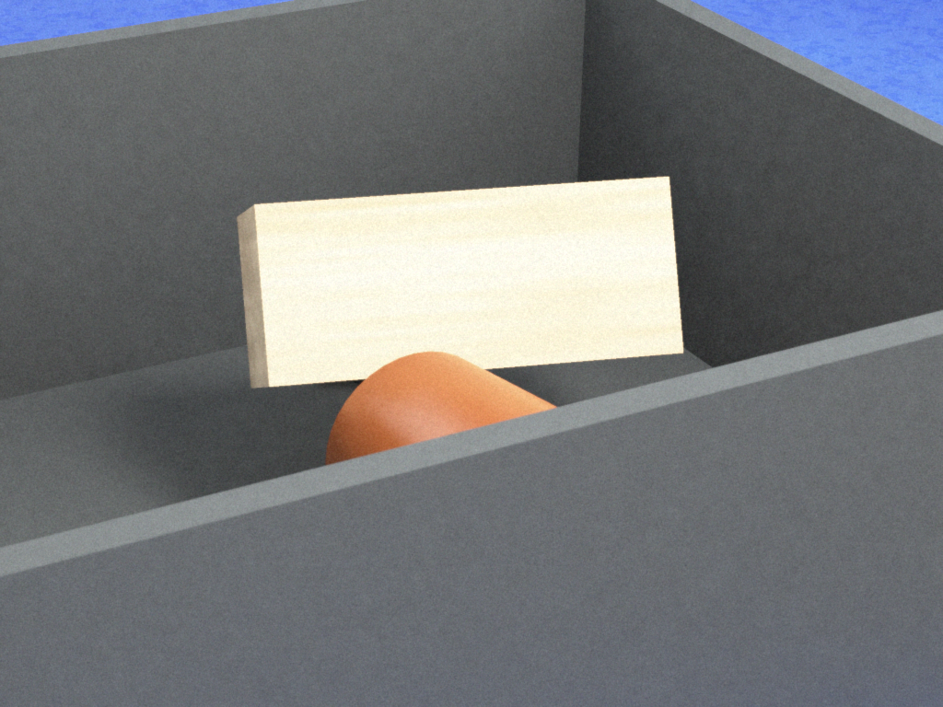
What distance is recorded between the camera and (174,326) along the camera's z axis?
0.845 meters

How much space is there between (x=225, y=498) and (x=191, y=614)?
0.083ft

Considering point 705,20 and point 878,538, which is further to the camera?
point 705,20

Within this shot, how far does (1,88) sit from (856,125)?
263 mm

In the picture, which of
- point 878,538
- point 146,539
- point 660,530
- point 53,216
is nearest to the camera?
point 146,539

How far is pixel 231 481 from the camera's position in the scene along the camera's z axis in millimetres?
776

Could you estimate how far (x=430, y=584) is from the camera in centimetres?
55.9

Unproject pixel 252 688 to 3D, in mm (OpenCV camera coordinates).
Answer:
(-48, 73, 545)

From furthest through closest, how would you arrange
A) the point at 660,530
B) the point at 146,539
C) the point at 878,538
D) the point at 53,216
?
the point at 53,216, the point at 878,538, the point at 660,530, the point at 146,539

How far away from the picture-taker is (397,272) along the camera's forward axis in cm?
71.6

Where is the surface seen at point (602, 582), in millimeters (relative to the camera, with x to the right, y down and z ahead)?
(31, 53, 586)

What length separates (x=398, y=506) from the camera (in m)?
0.545

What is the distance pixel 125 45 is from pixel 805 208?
0.724 ft

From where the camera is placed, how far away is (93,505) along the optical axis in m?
0.761

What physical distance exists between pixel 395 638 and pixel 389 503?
0.116 feet

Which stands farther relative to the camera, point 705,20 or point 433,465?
point 705,20

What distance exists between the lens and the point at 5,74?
77.6 centimetres

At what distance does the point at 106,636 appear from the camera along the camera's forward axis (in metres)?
0.519

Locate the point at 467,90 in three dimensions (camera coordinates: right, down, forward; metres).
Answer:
(-0.001, -0.091, 0.867)

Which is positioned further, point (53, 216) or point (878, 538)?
point (53, 216)

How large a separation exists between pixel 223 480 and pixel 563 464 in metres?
0.233

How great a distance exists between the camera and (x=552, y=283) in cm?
72.5

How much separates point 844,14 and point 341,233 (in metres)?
0.557
